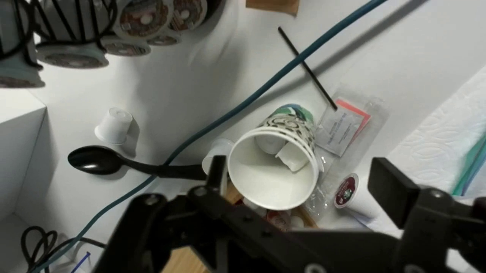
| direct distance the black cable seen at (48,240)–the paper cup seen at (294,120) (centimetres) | 73.3 |
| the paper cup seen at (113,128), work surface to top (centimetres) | 4.4 |
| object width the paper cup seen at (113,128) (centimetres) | 4.1 |
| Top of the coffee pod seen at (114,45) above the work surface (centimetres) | 15.7 |
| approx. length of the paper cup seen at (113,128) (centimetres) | 5.8 |
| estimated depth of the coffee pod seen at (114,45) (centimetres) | 23.9 |
